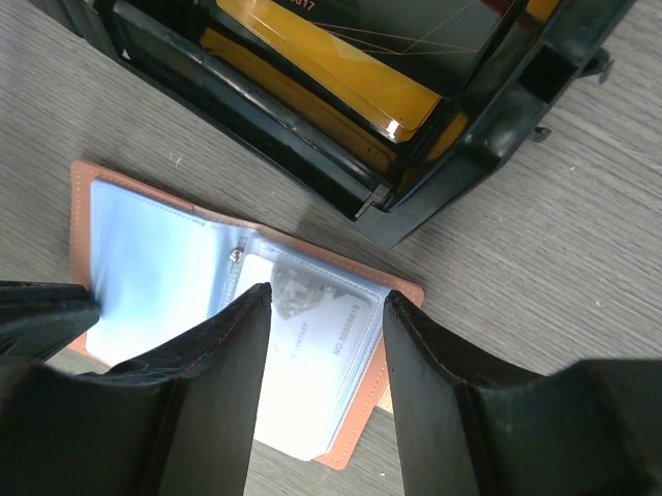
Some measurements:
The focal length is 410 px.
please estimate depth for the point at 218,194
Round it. 0.17 meters
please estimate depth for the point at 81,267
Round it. 0.20 meters
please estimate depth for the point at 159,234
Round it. 0.17 meters
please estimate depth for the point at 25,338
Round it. 0.16 meters
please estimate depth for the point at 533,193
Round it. 0.15 meters
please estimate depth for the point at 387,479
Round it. 0.20 meters
